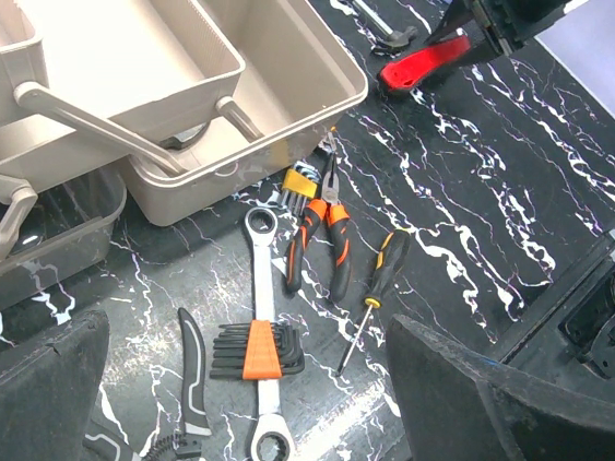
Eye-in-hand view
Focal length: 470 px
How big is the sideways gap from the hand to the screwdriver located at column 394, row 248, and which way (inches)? Right 5.4 in.
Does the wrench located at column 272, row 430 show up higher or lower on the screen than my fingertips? Lower.
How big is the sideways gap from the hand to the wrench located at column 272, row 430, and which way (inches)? Right 0.7 in.
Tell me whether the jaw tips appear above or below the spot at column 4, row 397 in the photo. Above.
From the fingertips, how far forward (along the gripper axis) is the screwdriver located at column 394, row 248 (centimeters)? 21.9 cm.
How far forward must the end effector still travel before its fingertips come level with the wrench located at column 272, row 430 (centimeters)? 5.8 cm.
